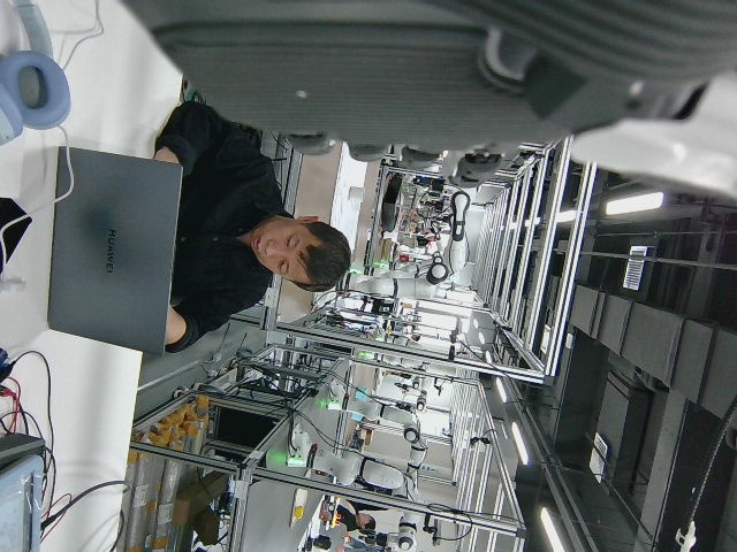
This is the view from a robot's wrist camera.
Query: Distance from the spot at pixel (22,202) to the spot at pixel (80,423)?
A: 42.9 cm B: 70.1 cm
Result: A
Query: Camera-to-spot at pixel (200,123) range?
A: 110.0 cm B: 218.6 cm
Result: A
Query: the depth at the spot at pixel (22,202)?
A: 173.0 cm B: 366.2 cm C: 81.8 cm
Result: C
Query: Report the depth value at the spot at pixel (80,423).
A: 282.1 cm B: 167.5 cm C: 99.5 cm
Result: C
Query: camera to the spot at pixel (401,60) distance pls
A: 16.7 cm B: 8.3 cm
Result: B
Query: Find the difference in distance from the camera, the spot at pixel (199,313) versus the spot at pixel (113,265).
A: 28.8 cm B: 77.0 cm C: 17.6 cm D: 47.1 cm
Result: A
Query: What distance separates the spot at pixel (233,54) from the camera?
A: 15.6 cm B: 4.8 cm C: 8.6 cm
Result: C
